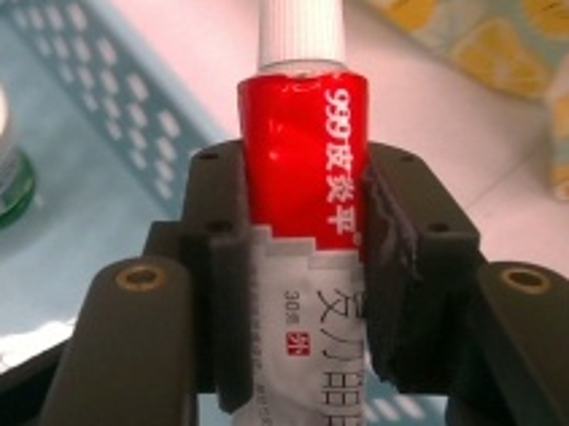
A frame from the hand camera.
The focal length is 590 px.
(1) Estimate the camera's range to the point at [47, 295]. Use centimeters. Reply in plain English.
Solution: The photo places the point at [47, 295] at a depth of 21.2 cm.
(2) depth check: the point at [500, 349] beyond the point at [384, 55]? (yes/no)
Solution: No
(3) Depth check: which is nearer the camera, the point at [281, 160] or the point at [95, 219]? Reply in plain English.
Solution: Between the point at [281, 160] and the point at [95, 219], the one that comes first in depth is the point at [281, 160].
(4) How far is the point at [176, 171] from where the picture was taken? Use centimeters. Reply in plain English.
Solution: The distance between the lens and the point at [176, 171] is 19.2 cm.
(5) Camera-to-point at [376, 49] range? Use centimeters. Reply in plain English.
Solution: The z-distance from the camera to the point at [376, 49] is 27.9 cm.
